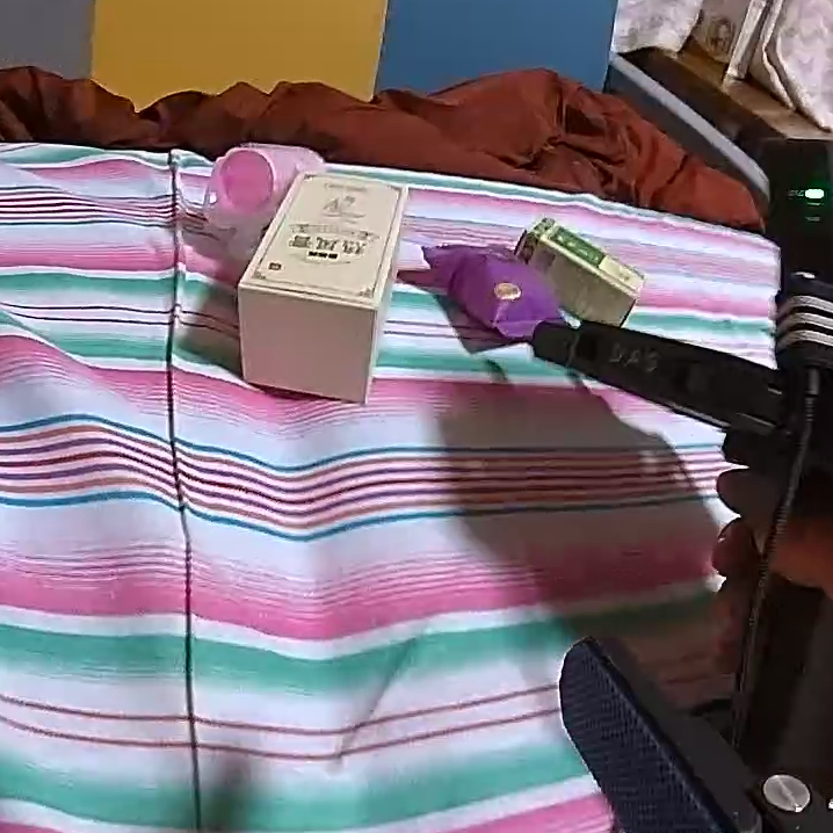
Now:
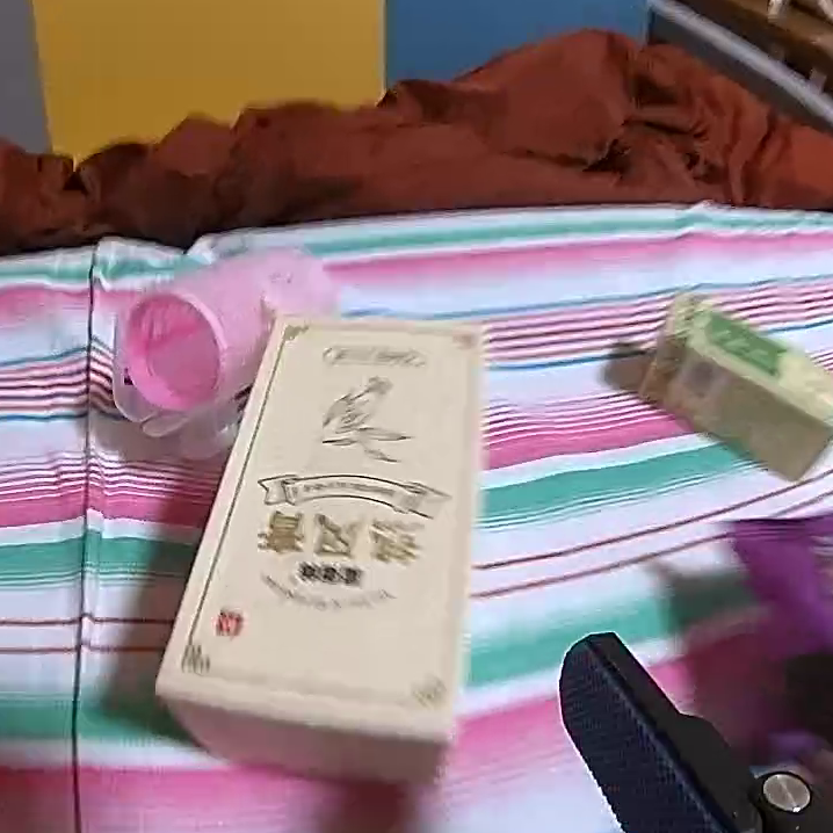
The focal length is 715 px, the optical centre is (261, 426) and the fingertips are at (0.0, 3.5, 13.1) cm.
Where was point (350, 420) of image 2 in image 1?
[336, 209]
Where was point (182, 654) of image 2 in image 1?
[254, 277]
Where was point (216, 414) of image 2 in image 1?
[260, 216]
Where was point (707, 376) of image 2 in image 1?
[548, 259]
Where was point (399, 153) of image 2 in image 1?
[378, 127]
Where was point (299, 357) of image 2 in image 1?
[311, 187]
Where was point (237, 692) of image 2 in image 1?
[278, 286]
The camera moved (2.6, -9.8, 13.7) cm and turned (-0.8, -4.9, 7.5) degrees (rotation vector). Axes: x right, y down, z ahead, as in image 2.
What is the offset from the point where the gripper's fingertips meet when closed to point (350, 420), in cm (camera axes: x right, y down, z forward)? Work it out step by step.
Match in image 1: (336, 209)
Lens distortion: small
With the camera's turn undone = (336, 209) rotated by (0.8, 4.9, -7.5) degrees = (369, 183)
Disparity in y = 183 − 420 = -237 px
Pixels from centre = 183 − 426 = -243 px
Depth = (focal length × move down − pixels from centre × move ahead) / disparity = (715 × (-9.8) − (-243) × 13.7) / (-237) = (-7007 − (-3329.1)) / (-237) = -3677.9 / (-237) = 15.5 cm
Right of the camera = (x − centre x) × depth / focal length = (350 − 261) × 15.5 / 715 = 1.9 cm
Down from the camera = (y − centre y) × depth / focal length = (420 − 426) × 15.5 / 715 = -0.1 cm
From the fingertips = (right, down, depth) − fingertips = (1.9, -0.1, 15.5) − (0.0, 3.5, 13.1) = (1.9, -3.6, 2.4) cm
Between the fingers? no
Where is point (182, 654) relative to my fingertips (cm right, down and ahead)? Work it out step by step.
Match in image 1: (254, 277)
Lens distortion: small
With the camera's turn undone = (254, 277) rotated by (0.8, 4.9, -7.5) degrees = (295, 265)
Disparity in y = 265 − 654 = -389 px
Pixels from centre = 265 − 426 = -161 px
Depth = (focal length × move down − pixels from centre × move ahead) / disparity = (715 × (-9.8) − (-161) × 13.7) / (-389) = (-7007 − (-2205.7)) / (-389) = -4801.3 / (-389) = 12.3 cm
Right of the camera ≈ -1.4 cm
Down from the camera ≈ 4.1 cm
From the fingertips = (right, down, depth) − fingertips = (-1.4, 4.1, 12.3) − (0.0, 3.5, 13.1) = (-1.4, 0.6, -0.8) cm
Between the fingers? yes
